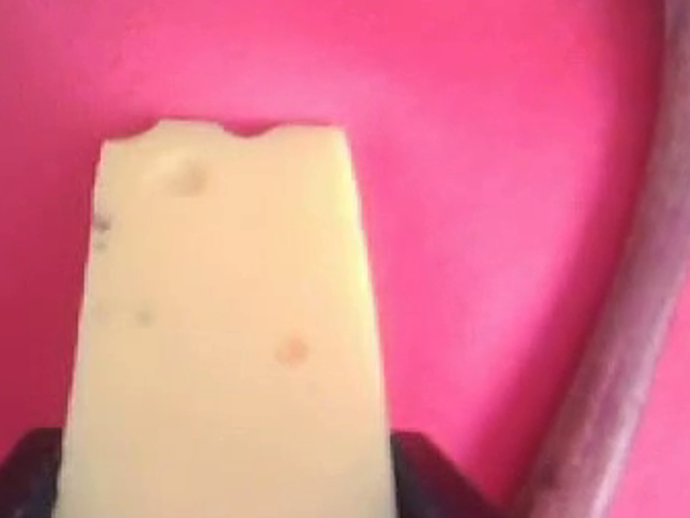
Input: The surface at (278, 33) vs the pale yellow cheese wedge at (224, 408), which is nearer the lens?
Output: That would be the pale yellow cheese wedge at (224, 408).
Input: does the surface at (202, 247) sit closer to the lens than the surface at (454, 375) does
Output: yes
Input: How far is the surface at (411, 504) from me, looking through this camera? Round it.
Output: I'd say 10 cm.
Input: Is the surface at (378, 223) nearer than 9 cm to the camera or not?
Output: no
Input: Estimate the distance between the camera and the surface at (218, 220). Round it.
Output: About 12 cm.
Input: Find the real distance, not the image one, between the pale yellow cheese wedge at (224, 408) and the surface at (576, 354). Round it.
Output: About 6 cm, straight-line.
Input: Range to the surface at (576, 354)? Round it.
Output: Looks like 14 cm.
